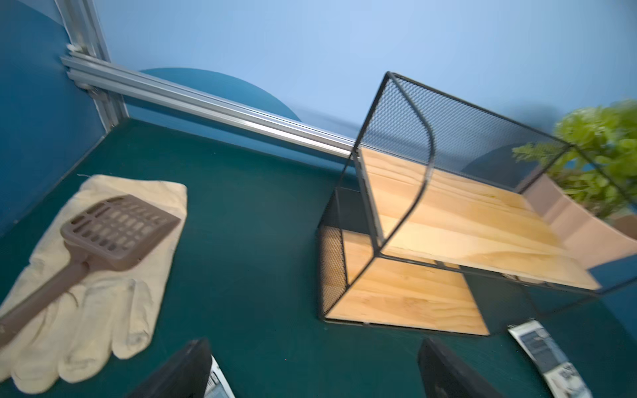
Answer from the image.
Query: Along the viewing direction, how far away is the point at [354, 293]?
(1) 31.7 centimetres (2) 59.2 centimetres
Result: 1
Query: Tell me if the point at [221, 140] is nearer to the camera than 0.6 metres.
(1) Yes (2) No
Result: 1
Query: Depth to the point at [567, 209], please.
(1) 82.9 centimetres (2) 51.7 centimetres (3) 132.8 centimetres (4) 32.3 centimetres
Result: 4
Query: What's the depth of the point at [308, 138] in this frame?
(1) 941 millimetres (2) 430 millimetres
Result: 2
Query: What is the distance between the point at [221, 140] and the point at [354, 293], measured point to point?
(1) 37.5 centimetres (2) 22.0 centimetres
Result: 1
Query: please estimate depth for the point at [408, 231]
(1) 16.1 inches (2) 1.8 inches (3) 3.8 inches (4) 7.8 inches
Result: 4
